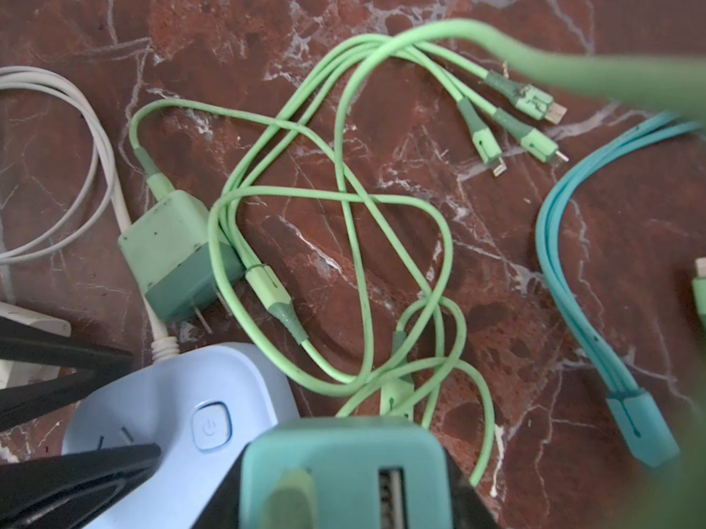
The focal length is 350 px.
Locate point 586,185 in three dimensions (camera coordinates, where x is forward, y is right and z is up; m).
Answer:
(0.164, 0.105, 0.034)

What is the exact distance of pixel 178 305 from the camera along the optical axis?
15.8cm

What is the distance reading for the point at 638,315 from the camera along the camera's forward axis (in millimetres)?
154

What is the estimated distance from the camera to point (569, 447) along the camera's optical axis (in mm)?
150

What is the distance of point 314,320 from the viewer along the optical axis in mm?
173

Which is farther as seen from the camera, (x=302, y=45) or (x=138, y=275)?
(x=302, y=45)

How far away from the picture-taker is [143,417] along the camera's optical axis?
0.14 m

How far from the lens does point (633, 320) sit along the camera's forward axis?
154 mm

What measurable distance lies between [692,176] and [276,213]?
190 mm

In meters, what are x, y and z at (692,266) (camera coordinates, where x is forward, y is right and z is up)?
(0.154, 0.141, 0.000)

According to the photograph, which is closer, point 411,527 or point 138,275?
point 411,527

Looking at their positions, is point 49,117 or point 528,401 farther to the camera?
point 49,117

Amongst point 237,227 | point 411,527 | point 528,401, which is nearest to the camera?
point 411,527

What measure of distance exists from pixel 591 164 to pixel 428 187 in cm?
6.9

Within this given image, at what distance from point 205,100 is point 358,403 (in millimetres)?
176

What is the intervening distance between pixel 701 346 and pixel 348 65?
0.647ft

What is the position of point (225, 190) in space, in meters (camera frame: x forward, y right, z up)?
(0.183, -0.067, 0.036)

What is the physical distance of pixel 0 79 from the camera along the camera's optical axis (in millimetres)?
217

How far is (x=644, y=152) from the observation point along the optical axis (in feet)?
0.54

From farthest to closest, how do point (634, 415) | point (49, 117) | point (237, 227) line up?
1. point (49, 117)
2. point (237, 227)
3. point (634, 415)

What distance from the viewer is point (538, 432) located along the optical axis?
0.499ft

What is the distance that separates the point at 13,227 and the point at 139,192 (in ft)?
0.28

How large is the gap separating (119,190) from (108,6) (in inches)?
4.97
